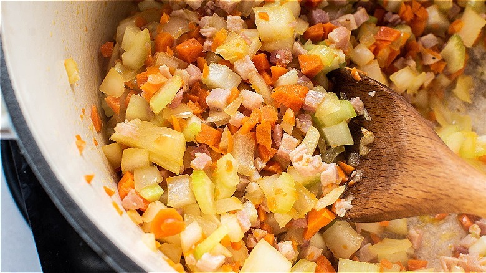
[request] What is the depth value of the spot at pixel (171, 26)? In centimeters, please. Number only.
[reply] 29.0
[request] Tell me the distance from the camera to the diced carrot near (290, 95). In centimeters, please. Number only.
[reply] 27.8
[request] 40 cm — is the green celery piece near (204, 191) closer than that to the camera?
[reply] yes
